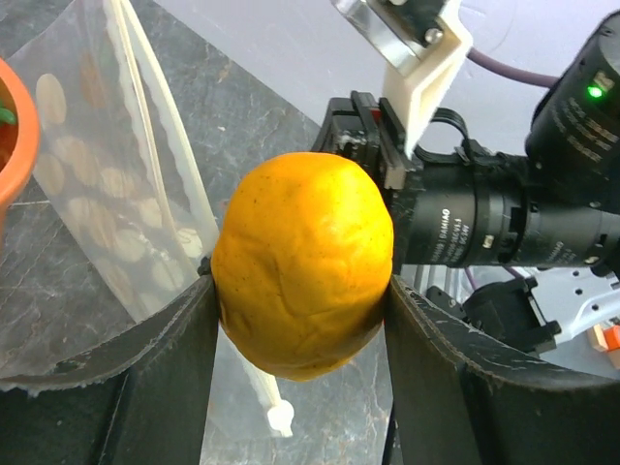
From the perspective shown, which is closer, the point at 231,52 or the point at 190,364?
the point at 190,364

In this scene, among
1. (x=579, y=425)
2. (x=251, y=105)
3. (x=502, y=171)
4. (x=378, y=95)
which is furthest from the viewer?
(x=378, y=95)

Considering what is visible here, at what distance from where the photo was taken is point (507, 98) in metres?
0.586

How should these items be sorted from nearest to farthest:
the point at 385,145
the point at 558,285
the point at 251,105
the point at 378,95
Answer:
the point at 385,145 < the point at 558,285 < the point at 251,105 < the point at 378,95

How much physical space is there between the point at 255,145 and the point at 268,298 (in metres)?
0.457

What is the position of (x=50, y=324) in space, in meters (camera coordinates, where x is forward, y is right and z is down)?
(0.316, -0.198, 0.070)

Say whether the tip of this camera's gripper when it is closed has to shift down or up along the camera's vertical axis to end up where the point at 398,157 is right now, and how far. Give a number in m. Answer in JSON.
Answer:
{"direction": "up", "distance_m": 0.048}

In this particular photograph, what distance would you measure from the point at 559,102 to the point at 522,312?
0.952ft

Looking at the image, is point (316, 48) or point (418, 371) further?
point (316, 48)

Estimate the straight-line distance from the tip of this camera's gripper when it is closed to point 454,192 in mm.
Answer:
88

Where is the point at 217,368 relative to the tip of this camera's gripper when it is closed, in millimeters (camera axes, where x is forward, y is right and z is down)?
(216, -78, 100)

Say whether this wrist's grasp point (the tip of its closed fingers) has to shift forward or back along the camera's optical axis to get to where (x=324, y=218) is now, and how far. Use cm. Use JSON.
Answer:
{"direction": "back", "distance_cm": 3.8}

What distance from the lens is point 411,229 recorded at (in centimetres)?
18.8

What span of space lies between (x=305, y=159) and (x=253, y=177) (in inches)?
0.67

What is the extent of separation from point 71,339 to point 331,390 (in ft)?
0.781

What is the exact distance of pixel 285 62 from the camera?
64.5 cm

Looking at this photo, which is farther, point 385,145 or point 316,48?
point 316,48

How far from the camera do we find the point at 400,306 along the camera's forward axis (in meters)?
0.115

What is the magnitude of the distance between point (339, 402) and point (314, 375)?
30.2cm

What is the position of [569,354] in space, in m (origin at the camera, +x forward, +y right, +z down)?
(0.689, 0.429, 0.201)

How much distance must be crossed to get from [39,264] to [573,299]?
46.8 centimetres

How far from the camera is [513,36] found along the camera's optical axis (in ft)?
1.753

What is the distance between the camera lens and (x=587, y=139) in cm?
15.6

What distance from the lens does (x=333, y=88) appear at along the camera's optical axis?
25.65 inches

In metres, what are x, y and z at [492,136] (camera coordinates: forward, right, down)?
(0.627, 0.274, -0.145)

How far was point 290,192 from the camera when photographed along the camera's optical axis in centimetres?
11.6

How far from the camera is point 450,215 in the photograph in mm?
189
